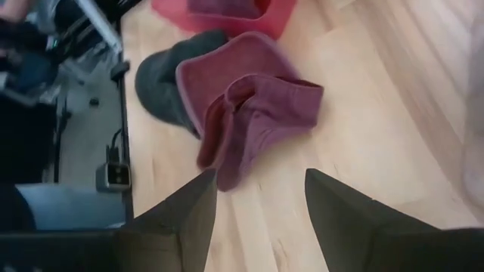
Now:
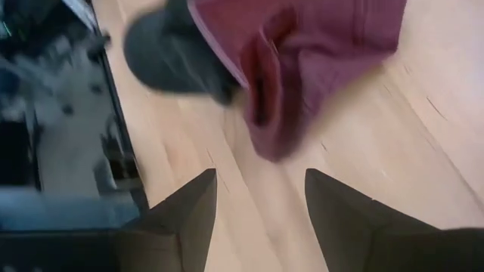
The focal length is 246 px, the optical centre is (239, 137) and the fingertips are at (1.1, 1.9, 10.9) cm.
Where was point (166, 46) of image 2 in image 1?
[162, 89]
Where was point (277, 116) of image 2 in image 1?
[221, 159]
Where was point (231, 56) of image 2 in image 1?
[198, 109]
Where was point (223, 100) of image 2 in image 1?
[196, 136]
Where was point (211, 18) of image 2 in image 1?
[192, 78]
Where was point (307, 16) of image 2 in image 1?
[261, 89]
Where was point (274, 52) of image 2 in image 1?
[231, 111]
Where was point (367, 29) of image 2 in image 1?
[296, 107]
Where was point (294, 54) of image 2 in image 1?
[250, 113]
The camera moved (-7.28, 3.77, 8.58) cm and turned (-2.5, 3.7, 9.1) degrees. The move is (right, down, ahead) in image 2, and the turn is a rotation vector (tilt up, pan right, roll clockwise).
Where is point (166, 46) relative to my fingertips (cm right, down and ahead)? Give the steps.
In image 1: (162, 89)
Lens distortion: small
Corrected for the turn = (162, 89) rotated by (2.5, -3.7, -9.1) degrees = (136, 91)
Disparity in y = 91 − 46 = 45 px
Pixels from centre = 91 − 137 = -46 px
Depth = (focal length × move down − pixels from centre × move ahead) / disparity = (246 × 3.77 − (-46) × 8.58) / 45 = (927.42 − (-394.68)) / 45 = 1322.1 / 45 = 29.4 cm
Right of the camera ≈ -8.7 cm
Down from the camera ≈ -11.0 cm
From the fingertips = (right, down, depth) − fingertips = (-8.7, -11.0, 29.4) − (1.1, 1.9, 10.9) = (-9.8, -12.9, 18.5) cm
Between the fingers? no
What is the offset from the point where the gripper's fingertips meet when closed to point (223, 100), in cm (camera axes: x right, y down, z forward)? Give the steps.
In image 1: (196, 136)
Lens distortion: small
Corrected for the turn = (196, 136) rotated by (2.5, -3.7, -9.1) degrees = (179, 133)
Disparity in x = 179 − 223 = -44 px
Pixels from centre = 179 − 239 = -60 px
Depth = (focal length × move right − pixels from centre × move ahead) / disparity = (246 × (-7.28) − (-60) × 8.58) / (-44) = (-1790.88 − (-514.8)) / (-44) = -1276.08 / (-44) = 29.0 cm
Right of the camera = (x − centre x) × depth / focal length = (223 − 239) × 29.0 / 246 = -1.9 cm
Down from the camera = (y − centre y) × depth / focal length = (100 − 137) × 29.0 / 246 = -4.4 cm
From the fingertips = (right, down, depth) − fingertips = (-1.9, -4.4, 29.0) − (1.1, 1.9, 10.9) = (-3.0, -6.3, 18.1) cm
Between the fingers? no
